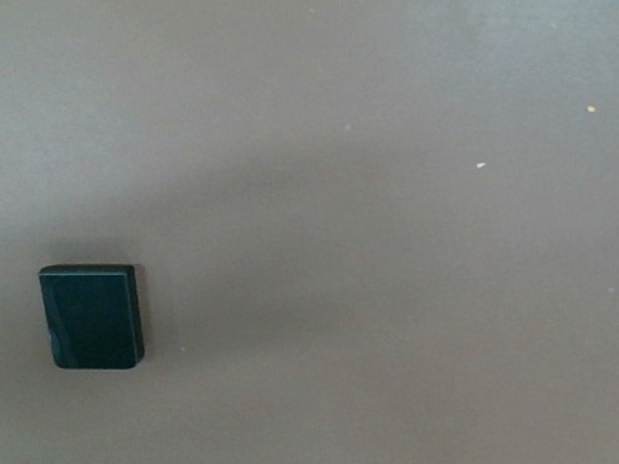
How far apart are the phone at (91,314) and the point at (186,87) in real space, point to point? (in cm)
19.1
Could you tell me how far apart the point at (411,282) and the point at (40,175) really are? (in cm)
29.6
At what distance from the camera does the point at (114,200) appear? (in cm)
48.6
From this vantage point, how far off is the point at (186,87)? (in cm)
45.9
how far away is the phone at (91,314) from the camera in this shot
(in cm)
49.2
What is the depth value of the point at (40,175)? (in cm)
49.0
